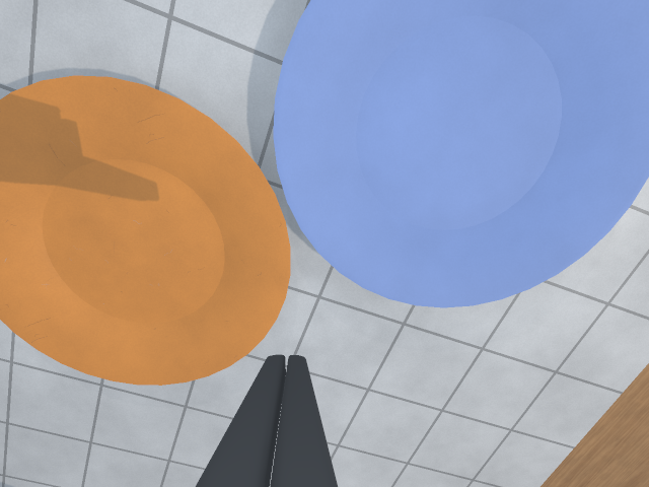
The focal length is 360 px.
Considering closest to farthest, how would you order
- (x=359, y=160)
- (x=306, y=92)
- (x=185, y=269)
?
1. (x=306, y=92)
2. (x=359, y=160)
3. (x=185, y=269)

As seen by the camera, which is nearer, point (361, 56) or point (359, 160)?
point (361, 56)

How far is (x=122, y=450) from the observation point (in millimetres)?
263

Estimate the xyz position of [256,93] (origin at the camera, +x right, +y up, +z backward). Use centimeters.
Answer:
(-3.3, 7.2, -17.4)

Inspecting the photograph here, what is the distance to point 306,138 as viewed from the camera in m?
0.17

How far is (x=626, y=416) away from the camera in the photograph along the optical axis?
1.49 metres

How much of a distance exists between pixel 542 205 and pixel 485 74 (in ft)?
0.24

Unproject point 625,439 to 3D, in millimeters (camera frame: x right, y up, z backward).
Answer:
(1272, -830, -1544)

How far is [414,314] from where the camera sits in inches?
8.78

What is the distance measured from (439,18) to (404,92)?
0.03 meters

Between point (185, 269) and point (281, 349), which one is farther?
point (281, 349)

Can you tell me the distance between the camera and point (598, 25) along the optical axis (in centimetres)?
15.5

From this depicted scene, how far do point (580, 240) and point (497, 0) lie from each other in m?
0.12

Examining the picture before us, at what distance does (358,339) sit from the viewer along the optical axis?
0.753 ft

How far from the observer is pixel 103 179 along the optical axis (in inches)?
7.27

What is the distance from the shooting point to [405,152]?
18.2 cm

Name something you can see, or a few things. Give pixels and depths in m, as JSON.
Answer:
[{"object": "plate", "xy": [461, 139], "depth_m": 0.180}]

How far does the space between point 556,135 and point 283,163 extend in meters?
0.14
